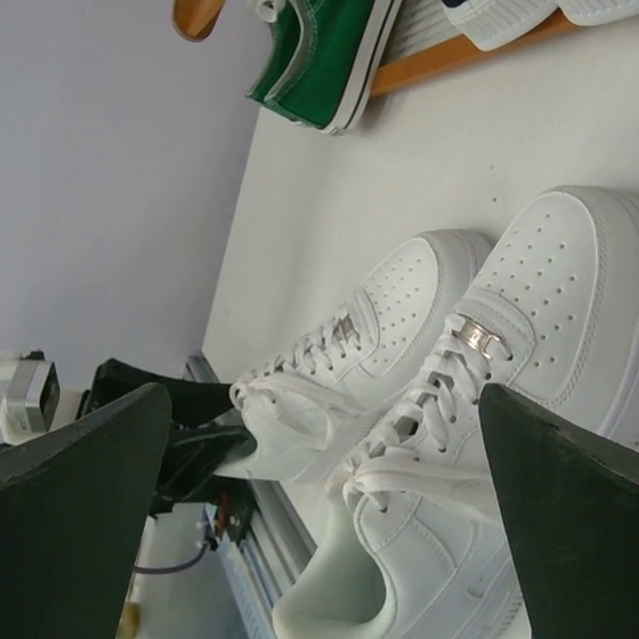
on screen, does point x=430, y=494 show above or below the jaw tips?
In the image, point x=430, y=494 is below the jaw tips.
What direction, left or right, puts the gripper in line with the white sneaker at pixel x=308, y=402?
Left, no doubt.
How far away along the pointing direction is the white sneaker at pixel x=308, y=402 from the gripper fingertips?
Roughly 114 mm.
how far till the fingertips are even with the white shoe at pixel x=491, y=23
About 239 mm along the axis.
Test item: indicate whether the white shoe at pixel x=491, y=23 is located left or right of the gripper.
For the white shoe at pixel x=491, y=23, it's right.
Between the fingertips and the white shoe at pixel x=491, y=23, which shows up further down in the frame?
In the frame, the fingertips appear further down.
